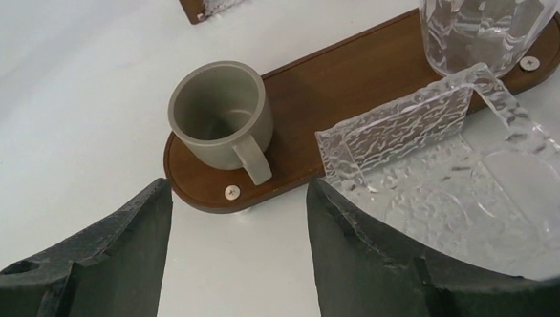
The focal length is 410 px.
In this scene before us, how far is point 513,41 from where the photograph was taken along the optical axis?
252 mm

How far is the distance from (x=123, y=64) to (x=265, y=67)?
156mm

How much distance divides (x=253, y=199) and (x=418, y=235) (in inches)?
4.33

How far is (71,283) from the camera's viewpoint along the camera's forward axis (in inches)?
2.40

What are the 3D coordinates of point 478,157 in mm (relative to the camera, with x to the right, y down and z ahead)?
(135, -1, 295)

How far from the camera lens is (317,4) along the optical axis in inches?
15.64

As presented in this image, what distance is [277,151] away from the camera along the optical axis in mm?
299

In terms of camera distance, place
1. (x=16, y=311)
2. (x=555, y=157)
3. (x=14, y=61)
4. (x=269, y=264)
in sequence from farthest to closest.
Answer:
1. (x=14, y=61)
2. (x=269, y=264)
3. (x=555, y=157)
4. (x=16, y=311)

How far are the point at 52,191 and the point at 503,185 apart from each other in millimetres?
359

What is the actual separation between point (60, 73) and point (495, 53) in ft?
1.347

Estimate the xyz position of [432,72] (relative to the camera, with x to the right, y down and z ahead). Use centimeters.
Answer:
(11.0, -6.3, 30.7)

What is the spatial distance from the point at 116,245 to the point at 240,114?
0.226 meters

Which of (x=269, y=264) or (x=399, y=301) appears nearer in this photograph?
(x=399, y=301)

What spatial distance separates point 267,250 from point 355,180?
10.2cm

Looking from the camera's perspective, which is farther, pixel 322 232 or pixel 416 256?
pixel 322 232

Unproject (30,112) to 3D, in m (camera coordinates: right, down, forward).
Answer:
(-0.264, -0.049, 0.410)

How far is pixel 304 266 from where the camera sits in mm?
283

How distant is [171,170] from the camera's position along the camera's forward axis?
0.310 meters

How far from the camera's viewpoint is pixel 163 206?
0.423 ft

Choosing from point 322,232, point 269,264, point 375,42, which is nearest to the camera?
point 322,232

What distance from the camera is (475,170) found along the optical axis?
0.291 metres

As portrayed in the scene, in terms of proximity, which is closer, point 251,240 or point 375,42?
point 251,240

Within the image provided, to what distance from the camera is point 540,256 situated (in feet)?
0.854
